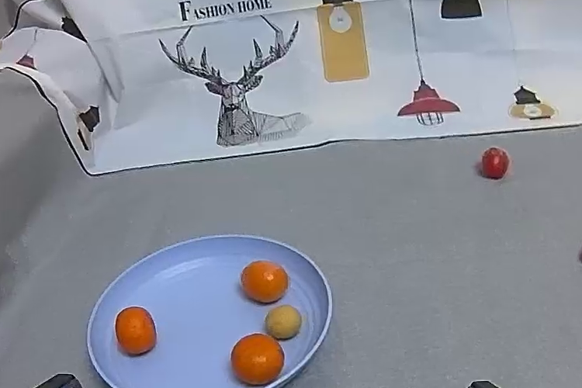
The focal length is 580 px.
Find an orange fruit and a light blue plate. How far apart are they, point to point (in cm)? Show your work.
Orange fruit: pixel (255, 355), depth ≈ 40.3 cm
Light blue plate: pixel (186, 284), depth ≈ 50.7 cm
Difference across the image ≈ 7.7 cm
Depth difference = 50.7 − 40.3 = 10.4 cm
Total distance = √(difference across the image² + depth difference²) = √(7.7² + 10.4²) = 12.9 cm
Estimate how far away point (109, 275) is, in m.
0.549
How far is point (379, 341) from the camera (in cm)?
43.0
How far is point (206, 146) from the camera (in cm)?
72.5
